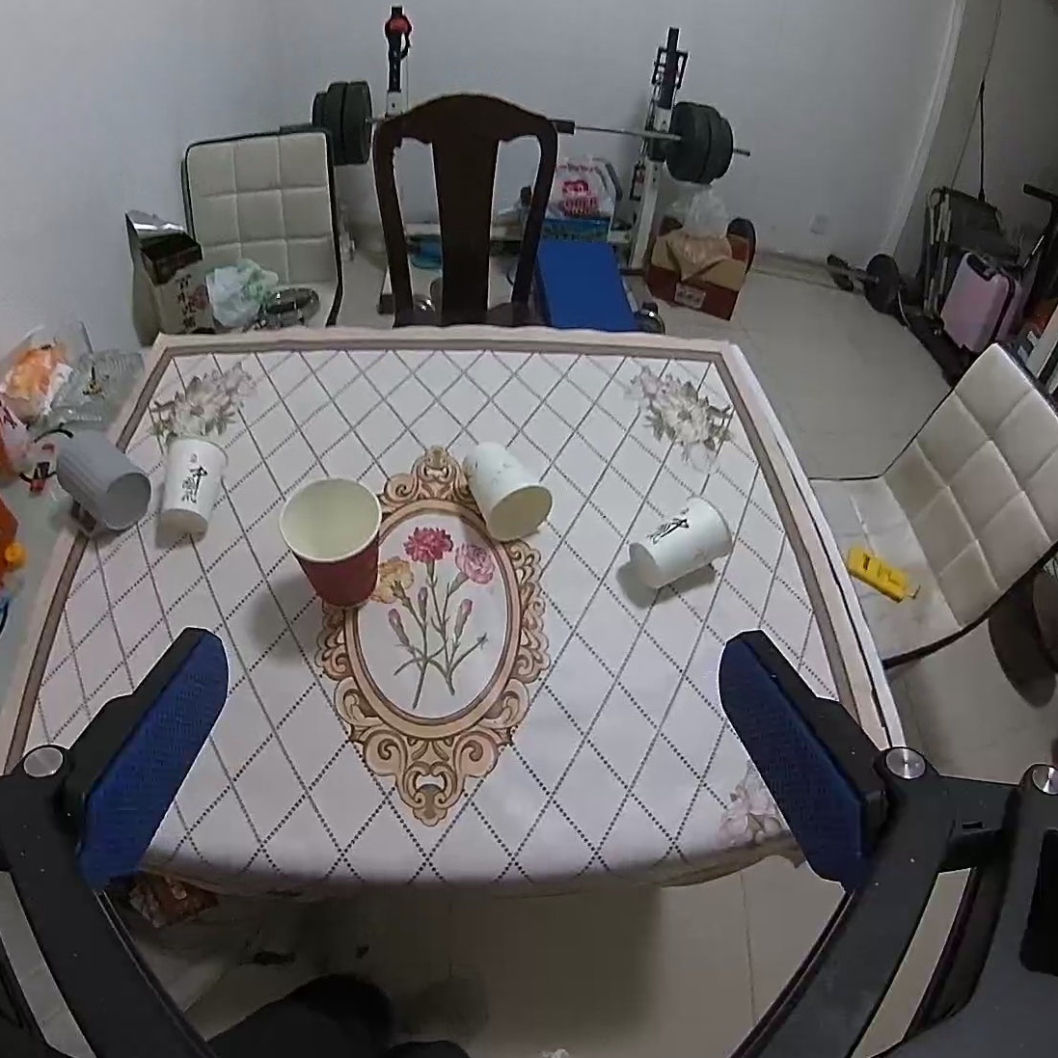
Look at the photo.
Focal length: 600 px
From the camera's view, would pushing the red cup at 329,521 on its left side make it slide toward the white cup at 511,499?
a. yes b. no
Answer: a
If the image were mistakenly rotated a full 360 degrees, which side of centre would the red cup at 329,521 land on, left or right?
a. right b. left
Answer: b
If you slide a sheet of paper down over the printed photo from its top edge, which of the white cup at 511,499 or the floral medallion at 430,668 gets hidden first?
a. the white cup b. the floral medallion
Answer: a
A graduated filter darkens the photo progressively toward its top edge. Which of the white cup at 511,499 or the floral medallion gets darkened more?
a. the floral medallion b. the white cup
Answer: b
